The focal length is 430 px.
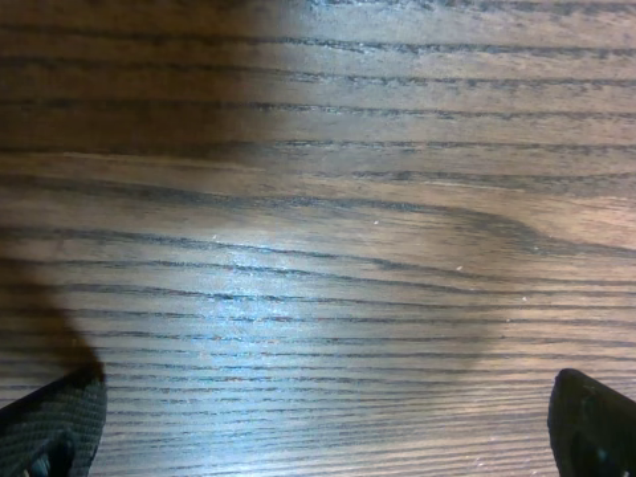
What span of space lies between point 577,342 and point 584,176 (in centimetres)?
5.4

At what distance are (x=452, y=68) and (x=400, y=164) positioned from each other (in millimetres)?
20

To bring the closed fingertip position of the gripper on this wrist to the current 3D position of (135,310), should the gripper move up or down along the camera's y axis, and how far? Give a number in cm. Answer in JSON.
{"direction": "up", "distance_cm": 1.9}

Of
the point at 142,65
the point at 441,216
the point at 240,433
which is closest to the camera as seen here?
the point at 142,65

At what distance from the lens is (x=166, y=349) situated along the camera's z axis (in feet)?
0.315

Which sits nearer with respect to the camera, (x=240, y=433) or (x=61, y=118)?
(x=61, y=118)

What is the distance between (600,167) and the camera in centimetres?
9.6

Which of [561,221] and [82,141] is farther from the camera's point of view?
[561,221]

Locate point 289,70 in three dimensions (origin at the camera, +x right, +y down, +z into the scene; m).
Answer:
(-0.005, -0.029, 0.074)

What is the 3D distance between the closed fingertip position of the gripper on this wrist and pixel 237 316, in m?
0.024

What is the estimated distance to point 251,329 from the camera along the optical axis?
0.098 meters

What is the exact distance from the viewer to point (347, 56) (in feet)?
0.244

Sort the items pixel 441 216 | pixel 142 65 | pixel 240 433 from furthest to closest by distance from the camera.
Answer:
pixel 240 433 → pixel 441 216 → pixel 142 65

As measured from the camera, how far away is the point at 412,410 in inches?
4.86

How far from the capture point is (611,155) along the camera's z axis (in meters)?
0.095

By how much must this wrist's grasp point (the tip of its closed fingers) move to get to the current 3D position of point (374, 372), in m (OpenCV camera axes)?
(0.015, 0.001, 0.018)

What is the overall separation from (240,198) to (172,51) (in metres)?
0.028

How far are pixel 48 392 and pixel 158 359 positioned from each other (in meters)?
0.024

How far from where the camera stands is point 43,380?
3.69 inches

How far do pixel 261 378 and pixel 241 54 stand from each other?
0.074 metres

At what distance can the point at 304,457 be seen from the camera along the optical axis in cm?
12.4

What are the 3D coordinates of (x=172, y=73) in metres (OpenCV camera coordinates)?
(-0.024, -0.027, 0.070)

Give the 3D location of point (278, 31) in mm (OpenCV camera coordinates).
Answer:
(-6, -34, 70)

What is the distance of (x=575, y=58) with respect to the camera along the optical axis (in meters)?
0.083

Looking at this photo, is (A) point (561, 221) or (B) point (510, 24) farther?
(A) point (561, 221)

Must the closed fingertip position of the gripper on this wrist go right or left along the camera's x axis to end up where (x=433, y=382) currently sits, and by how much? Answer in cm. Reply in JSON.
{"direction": "right", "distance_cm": 3.3}

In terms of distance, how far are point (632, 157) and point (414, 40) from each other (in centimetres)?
6.1
